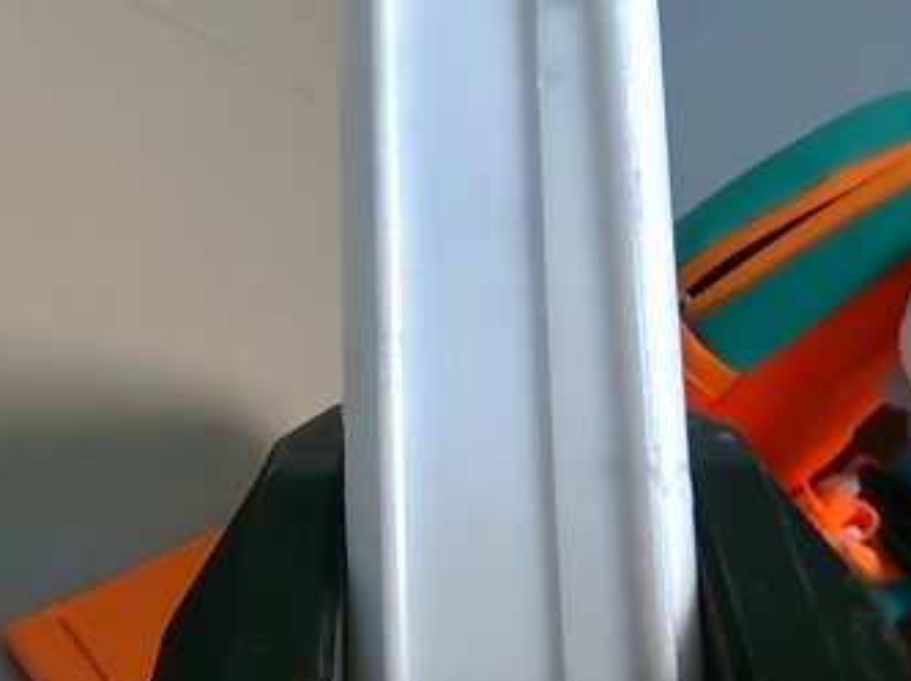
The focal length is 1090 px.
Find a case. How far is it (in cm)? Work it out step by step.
Position in the image: (504, 285)
Opposite edges: (347, 358), (680, 349)
Size in pixels = √((680 − 347)² + (358 − 349)²) = 333 px
True size ≈ 2.8 cm
Distance = focal length × true size / size in pixels = 1090 × 2.8 / 333 = 9.2 cm
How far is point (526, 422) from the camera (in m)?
0.09
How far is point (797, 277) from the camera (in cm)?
39.2
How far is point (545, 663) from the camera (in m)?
0.08
